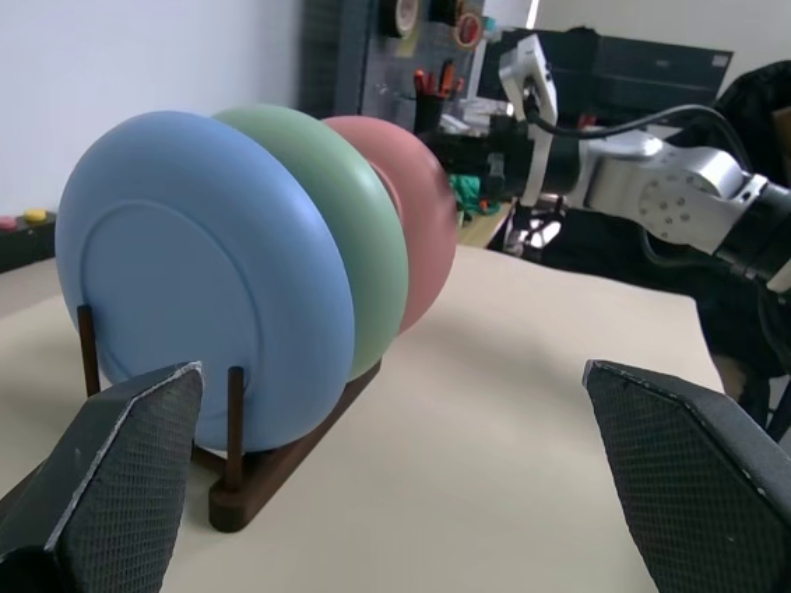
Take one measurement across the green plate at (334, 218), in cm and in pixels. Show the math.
Actual size ≈ 13.2 cm
Opposite edges: (275, 106), (396, 336)
Size in pixels = √((396 − 275)² + (336 − 106)²) = 260 px
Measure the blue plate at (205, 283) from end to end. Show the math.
Actual size ≈ 16.0 cm
Opposite edges: (119, 125), (292, 440)
Size in pixels = √((292 − 119)² + (440 − 125)²) = 359 px
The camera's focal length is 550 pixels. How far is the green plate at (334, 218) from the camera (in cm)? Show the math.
Distance = focal length × actual size ÷ size in pixels = 550 × 13.2 ÷ 260 = 27.9 cm
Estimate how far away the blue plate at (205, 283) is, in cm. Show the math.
Distance = focal length × actual size ÷ size in pixels = 550 × 16.0 ÷ 359 = 24.5 cm
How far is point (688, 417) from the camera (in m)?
0.074
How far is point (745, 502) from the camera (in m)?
0.062
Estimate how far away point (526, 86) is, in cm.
36.9
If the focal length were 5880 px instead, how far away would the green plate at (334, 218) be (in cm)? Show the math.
Distance = focal length × actual size ÷ size in pixels = 5880 × 13.2 ÷ 260 = 298.5 cm
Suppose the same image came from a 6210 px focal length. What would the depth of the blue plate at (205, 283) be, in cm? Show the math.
Distance = focal length × actual size ÷ size in pixels = 6210 × 16.0 ÷ 359 = 276.8 cm
